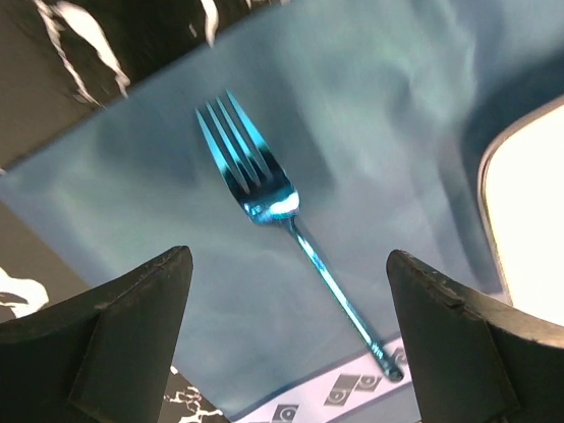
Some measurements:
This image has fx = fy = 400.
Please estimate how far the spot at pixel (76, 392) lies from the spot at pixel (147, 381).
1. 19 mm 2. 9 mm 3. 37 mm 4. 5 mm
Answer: 3
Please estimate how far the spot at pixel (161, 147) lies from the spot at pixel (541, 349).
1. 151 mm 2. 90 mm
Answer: 1
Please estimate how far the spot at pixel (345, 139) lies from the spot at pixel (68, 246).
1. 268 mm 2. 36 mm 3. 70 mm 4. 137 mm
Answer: 4
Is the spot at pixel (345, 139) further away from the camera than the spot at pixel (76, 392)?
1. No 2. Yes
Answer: 2
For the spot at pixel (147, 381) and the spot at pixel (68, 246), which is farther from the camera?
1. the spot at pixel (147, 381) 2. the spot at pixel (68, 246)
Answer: 2
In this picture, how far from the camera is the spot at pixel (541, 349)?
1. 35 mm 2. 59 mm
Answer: 2
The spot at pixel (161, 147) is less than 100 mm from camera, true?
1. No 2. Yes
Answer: 1
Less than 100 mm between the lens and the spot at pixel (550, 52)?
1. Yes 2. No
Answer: 2
